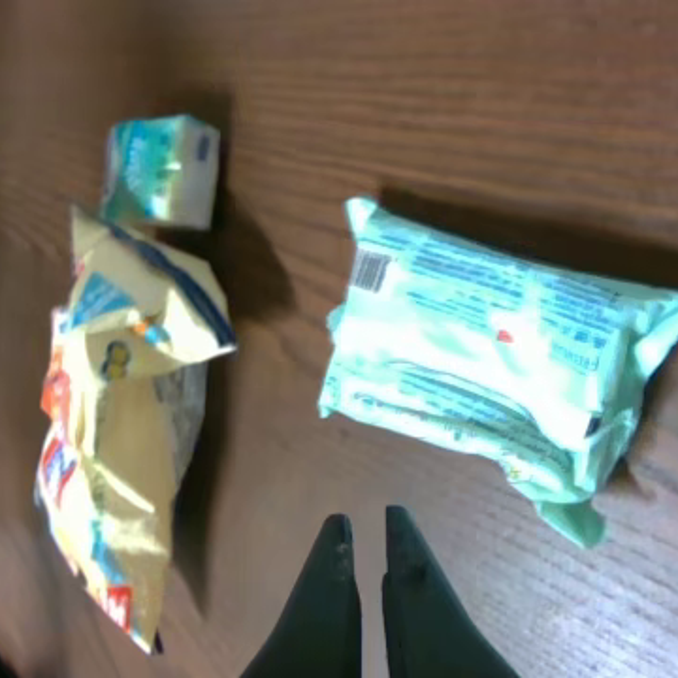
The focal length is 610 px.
**Question:** Along the approach axis only, how far from the fingertips to the snack bag at pixel [140, 332]? Round it. Answer in a sentence.
**Answer:** The fingertips would draw even with the snack bag at pixel [140, 332] after a forward move of 7 in.

**Question:** how far away is the packet at pixel [500, 355] from the camera in this shot
Round it. Answer in a sentence.
**Answer:** The depth at the packet at pixel [500, 355] is 7 in.

**Question:** How far to the side of the end effector does the snack bag at pixel [140, 332] lie? Round it. Answer in a sentence.
**Answer:** The lateral move that lines the hand up with the snack bag at pixel [140, 332] is 4 in left.

**Question:** distance gripper fingertips→the small barcode at pixel [370, 266]? Round it. Answer in a sentence.
**Answer:** The distance separating the small barcode at pixel [370, 266] from the fingertips is 5 in.

**Question:** Is the packet at pixel [500, 355] sitting left or right of the fingertips? Answer in a sentence.
**Answer:** To grasp the packet at pixel [500, 355], the jaws have to slide right.

